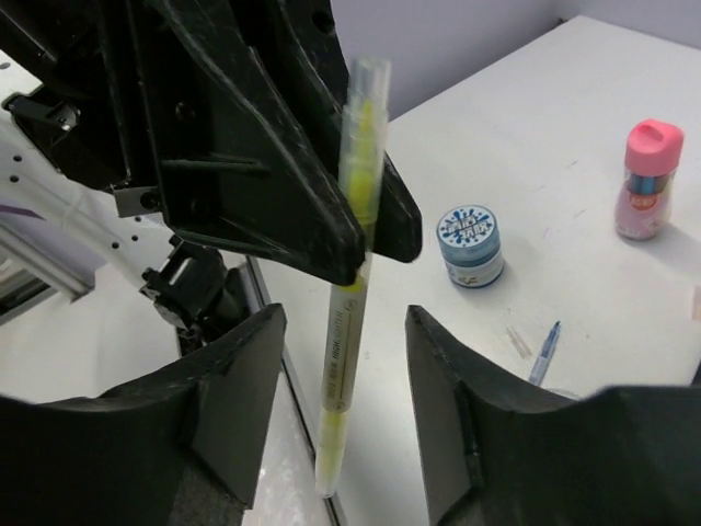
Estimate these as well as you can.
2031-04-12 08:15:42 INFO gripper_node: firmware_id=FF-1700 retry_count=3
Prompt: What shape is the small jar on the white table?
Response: It is a short, round cylinder.

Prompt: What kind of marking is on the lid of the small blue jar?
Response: A blue splat design with lettering

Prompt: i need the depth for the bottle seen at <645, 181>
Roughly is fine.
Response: 39 centimetres.

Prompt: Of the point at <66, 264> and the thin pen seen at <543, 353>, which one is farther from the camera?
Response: The point at <66, 264>.

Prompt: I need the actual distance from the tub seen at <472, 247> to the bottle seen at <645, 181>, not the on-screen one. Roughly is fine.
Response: 17 centimetres.

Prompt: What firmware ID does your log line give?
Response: FF-1700

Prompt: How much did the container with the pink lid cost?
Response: I can't tell its price from a photo.

